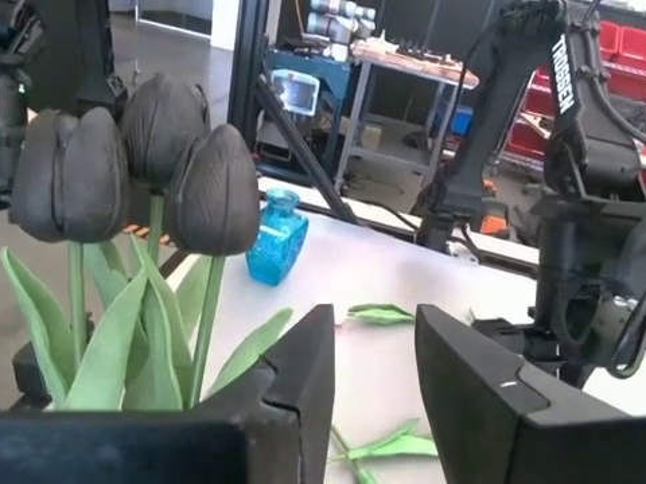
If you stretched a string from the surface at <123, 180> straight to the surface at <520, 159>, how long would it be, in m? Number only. 4.131
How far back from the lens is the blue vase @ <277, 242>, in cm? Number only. 55.7
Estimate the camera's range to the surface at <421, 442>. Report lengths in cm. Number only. 41.3
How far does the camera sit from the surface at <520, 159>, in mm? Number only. 3793
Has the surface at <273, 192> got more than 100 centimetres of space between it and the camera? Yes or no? no
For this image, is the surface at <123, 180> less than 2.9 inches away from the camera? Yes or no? no
